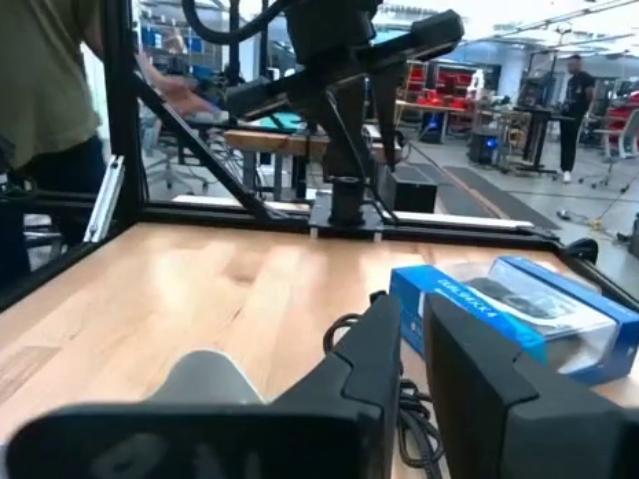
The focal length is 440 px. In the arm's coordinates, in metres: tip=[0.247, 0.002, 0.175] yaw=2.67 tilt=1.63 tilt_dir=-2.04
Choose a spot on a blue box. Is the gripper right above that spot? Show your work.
Blue box: pixel (576, 330)
Where the gripper would land: below the image
Gap right in the image: about 0.194 m
Gap up in the image: about 0.262 m
Image right, in the arm's axes = (cos(yaw), sin(yaw)) = (cos(2.67), sin(2.67)) = (-0.891, 0.454)
Image up, in the arm's axes = (-sin(yaw), cos(yaw)) = (-0.454, -0.891)
Move = gap right * image right + gap up * image up = 0.194 * (-0.891, 0.454) + 0.262 * (-0.454, -0.891) = (-0.292, -0.145) m
New position = tip + move = (0.247, 0.002) + (-0.292, -0.145) = (-0.045, -0.143) m
Length of the move = sqrt((-0.292)^2 + (-0.145)^2) = 0.326 m
Lined up (within 0.02 m)? 0.326 >= 0.02, so no
